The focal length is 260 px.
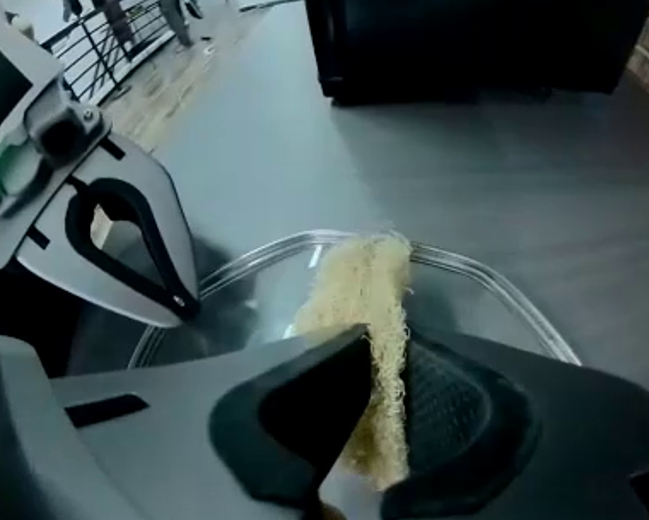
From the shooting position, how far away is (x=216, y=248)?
0.705ft

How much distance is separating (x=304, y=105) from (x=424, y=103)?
0.145 m

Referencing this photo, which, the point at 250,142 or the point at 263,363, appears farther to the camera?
the point at 250,142

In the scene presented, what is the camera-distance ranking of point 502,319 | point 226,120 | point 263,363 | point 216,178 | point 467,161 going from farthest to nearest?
point 226,120 > point 216,178 > point 467,161 > point 502,319 > point 263,363

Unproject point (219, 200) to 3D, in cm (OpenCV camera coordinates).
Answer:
(-9.9, -5.1, 23.6)

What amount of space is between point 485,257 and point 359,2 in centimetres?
24.5

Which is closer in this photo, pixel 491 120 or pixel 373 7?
pixel 373 7

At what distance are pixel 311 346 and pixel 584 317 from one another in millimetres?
180

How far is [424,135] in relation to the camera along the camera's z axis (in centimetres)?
21.9

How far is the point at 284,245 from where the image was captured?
199mm

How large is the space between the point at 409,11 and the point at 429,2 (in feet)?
0.069

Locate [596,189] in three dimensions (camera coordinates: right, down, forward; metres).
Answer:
(0.251, -0.051, 0.150)

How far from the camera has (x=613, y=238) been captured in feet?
0.433

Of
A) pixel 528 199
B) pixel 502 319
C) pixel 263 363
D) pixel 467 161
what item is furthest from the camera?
pixel 467 161

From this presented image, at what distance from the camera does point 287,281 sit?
0.616 ft

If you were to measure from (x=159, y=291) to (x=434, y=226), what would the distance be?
0.606ft

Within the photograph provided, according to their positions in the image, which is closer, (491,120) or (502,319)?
(502,319)

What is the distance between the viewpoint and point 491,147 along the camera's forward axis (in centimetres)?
19.6

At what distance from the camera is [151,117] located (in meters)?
1.920

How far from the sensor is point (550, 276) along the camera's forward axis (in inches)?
5.59

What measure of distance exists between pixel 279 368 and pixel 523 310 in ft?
0.488

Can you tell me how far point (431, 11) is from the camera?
0.149 metres

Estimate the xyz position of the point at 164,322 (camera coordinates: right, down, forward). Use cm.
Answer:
(-9.3, 3.9, 14.8)
